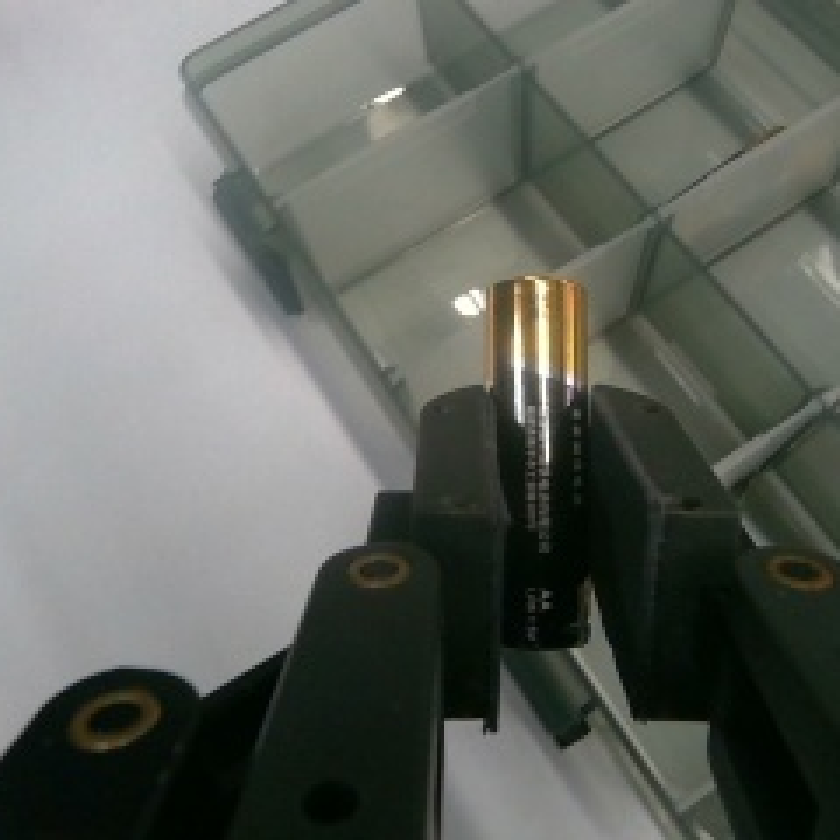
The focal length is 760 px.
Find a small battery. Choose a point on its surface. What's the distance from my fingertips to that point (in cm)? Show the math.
Where the fingertips would meet: at (527, 463), depth ≈ 11.2 cm
Small battery: at (537, 306), depth ≈ 10.0 cm
Ahead = object depth − fingertip depth = 10.0 − 11.2 = -1.2 cm
Right of the fingertips ≈ 0.0 cm
Down from the fingertips ≈ -2.1 cm
Distance = √(ahead² + right² + down²) = √((-1.2)² + 0.0² + (-2.1)²) = 2.4 cm
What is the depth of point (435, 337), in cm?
19.2
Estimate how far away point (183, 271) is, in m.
0.206
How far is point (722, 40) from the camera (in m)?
0.202
